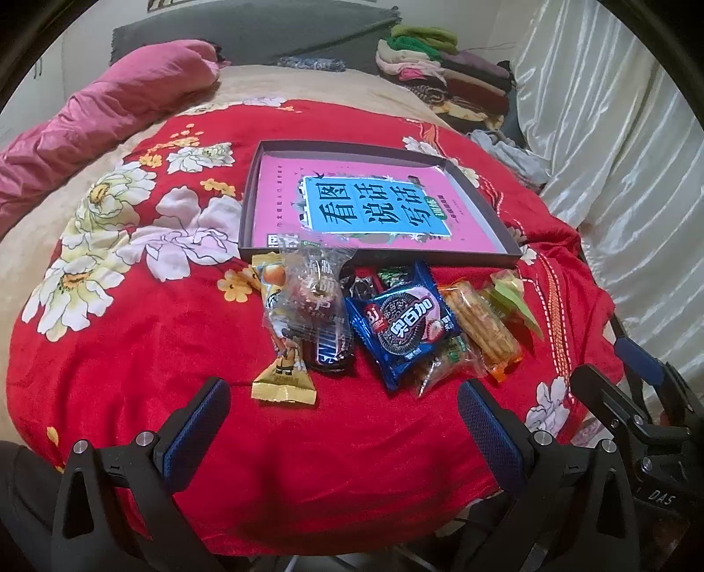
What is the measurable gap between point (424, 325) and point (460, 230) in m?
0.20

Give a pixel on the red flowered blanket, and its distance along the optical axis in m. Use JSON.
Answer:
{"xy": [131, 352], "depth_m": 0.166}

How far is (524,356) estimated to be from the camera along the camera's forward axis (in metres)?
0.22

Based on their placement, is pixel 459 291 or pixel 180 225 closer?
pixel 459 291

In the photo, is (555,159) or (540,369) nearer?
(540,369)

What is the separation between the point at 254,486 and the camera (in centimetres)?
13.2

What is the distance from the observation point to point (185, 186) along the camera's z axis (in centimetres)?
24.4

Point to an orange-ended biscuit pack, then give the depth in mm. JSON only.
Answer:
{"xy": [482, 328], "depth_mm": 202}

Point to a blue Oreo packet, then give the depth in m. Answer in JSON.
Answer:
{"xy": [403, 323], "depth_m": 0.181}

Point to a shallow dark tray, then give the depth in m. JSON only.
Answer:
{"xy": [374, 258], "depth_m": 0.230}

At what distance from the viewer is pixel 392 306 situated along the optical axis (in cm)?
18.3

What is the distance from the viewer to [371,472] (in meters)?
0.15

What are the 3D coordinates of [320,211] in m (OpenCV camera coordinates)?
(-0.029, -0.100, 0.289)

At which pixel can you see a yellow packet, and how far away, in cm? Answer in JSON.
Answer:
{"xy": [284, 383], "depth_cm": 16.2}

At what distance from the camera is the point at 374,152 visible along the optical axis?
0.37 meters

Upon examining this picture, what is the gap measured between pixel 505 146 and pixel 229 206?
160.9 centimetres

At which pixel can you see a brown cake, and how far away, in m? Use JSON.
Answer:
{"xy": [312, 290], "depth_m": 0.168}

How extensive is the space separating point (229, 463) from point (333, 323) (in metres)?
0.12

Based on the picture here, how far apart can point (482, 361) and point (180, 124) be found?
643 millimetres

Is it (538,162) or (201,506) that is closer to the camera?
(201,506)

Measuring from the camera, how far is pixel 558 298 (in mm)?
281

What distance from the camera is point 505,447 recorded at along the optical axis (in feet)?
0.21

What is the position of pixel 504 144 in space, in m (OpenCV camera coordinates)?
(0.928, -0.921, 1.200)
